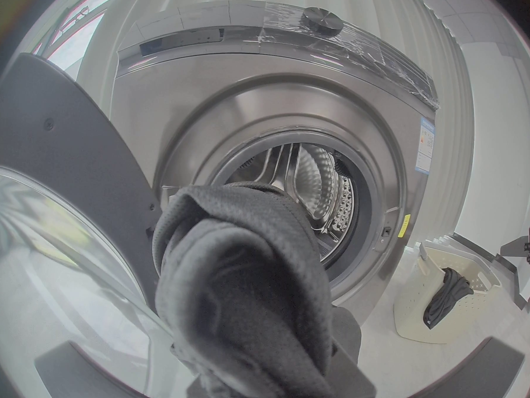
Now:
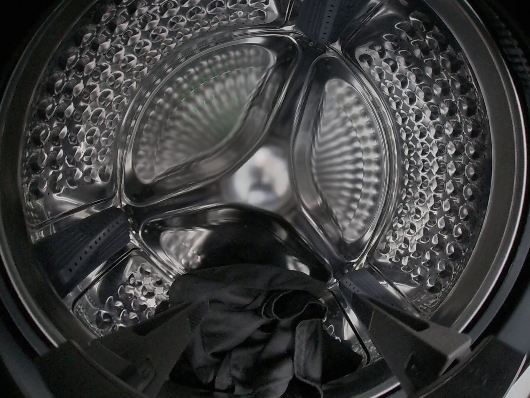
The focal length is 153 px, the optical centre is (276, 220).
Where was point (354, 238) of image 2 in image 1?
[318, 218]
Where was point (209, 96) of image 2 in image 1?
hidden
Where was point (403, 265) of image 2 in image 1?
[342, 228]
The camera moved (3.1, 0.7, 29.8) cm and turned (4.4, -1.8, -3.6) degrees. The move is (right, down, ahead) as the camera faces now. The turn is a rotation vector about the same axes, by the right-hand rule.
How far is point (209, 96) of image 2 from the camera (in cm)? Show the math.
Same point in image 1: hidden, so can't triangulate
Estimated depth ≈ 17.6 cm
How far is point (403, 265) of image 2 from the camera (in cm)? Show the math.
Same point in image 1: (342, 228)
Lens distortion: too large to triangulate
Estimated depth ≈ 20.8 cm
